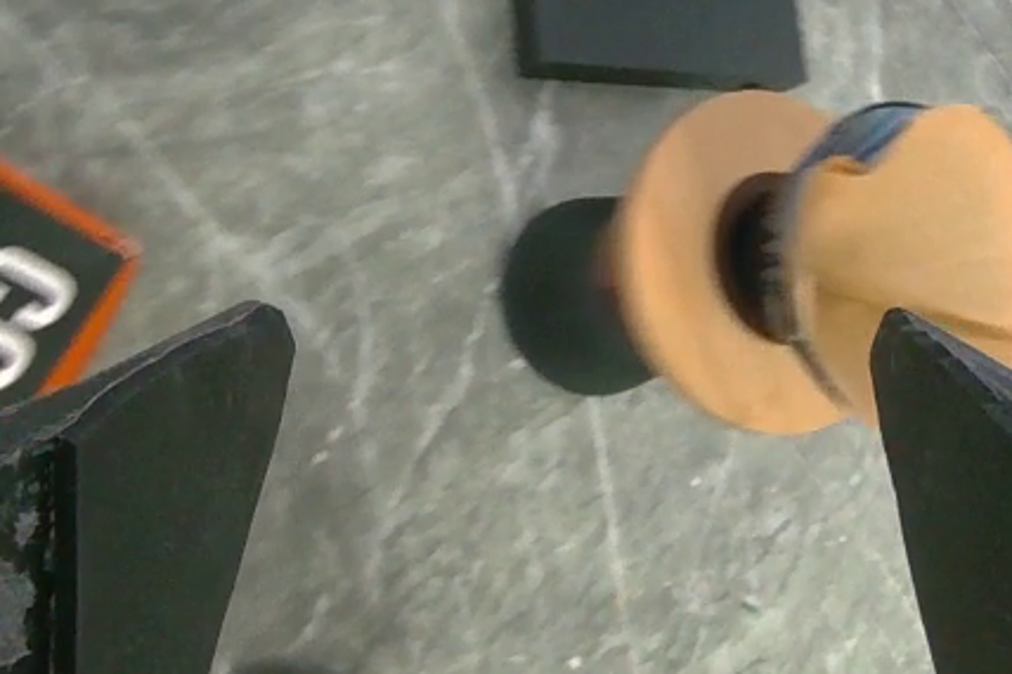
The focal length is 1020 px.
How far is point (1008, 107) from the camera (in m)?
0.66
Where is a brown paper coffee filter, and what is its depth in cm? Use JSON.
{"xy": [923, 240], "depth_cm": 29.8}
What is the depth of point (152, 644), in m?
0.11
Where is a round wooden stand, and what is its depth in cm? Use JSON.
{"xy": [798, 221], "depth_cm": 28.3}
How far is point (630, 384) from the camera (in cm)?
46.9
